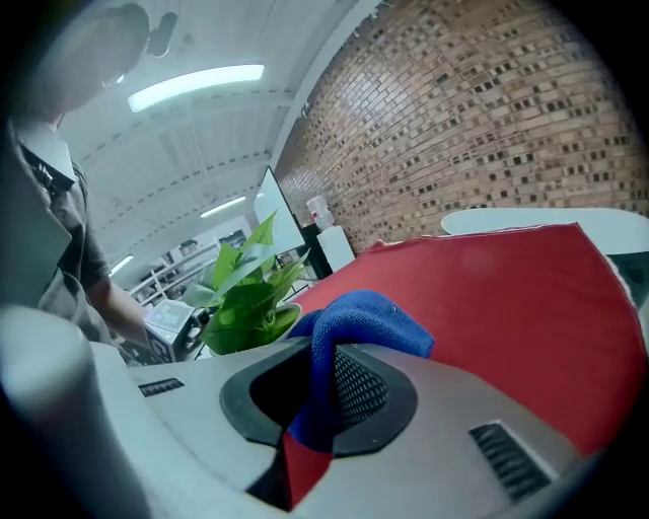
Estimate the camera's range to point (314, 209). 7.2 feet
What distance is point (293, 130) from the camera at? 6.9 feet
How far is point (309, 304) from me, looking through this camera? 1.4 feet
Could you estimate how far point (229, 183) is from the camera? 12.3 feet
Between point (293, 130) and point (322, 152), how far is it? 2.8 feet
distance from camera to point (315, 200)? 7.1 feet
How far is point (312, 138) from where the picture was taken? 6.2 feet
